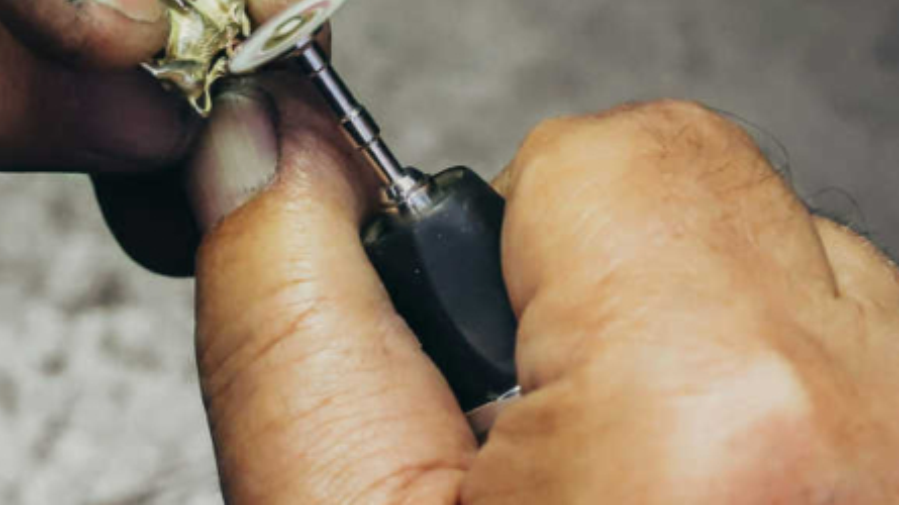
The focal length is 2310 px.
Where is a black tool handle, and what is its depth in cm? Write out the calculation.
Position in the image: (451, 279)
Endpoints: (423, 178), (485, 402)
Size in the image = √((485 - 423)² + (402 - 178)²) = 232 px
Actual size ≈ 2.9 cm
Depth = focal length × actual size / size in the image = 2310 × 2.9 / 232 = 28.9 cm
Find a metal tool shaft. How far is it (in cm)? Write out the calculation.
Position in the image: (358, 122)
Endpoints: (304, 45), (409, 192)
Size in the image = √((409 - 304)² + (192 - 45)²) = 181 px
Actual size ≈ 2.4 cm
Depth = focal length × actual size / size in the image = 2310 × 2.4 / 181 = 30.6 cm
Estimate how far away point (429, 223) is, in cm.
29.4
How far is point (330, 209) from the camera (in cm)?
30.1
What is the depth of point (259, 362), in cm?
29.1
